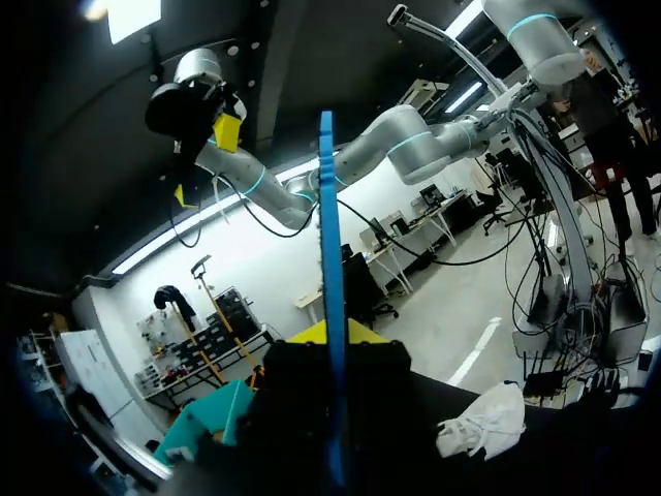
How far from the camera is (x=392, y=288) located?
3.552 metres

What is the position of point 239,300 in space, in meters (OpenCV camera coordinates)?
(-1.228, 0.727, 2.521)

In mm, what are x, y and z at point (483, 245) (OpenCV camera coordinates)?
(2155, 33, 2632)

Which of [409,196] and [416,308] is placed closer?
[416,308]

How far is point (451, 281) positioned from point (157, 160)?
4.184 m

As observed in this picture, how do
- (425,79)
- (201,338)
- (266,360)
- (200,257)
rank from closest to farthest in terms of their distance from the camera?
(266,360)
(201,338)
(200,257)
(425,79)

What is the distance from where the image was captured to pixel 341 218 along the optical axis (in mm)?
3639

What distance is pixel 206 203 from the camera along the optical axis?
2.757 m

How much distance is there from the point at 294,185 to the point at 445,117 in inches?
224.04

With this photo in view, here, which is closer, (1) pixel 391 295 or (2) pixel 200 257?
(2) pixel 200 257

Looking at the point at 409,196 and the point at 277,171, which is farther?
the point at 409,196

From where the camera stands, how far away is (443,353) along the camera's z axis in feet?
4.439

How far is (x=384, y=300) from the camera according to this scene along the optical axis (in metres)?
3.286

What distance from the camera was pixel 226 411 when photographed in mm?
507

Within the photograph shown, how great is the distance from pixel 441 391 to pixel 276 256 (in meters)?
3.012

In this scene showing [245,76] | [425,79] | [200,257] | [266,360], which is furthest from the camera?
[425,79]

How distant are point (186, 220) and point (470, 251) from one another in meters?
4.201

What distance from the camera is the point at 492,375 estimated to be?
83.3 cm

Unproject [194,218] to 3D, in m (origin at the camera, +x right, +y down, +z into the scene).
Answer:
(-2.052, -0.359, 2.686)

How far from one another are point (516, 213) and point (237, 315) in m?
2.926

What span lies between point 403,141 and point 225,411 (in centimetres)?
95.8

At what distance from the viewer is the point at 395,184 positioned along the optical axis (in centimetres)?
410.9

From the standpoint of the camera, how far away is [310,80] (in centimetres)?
251.6
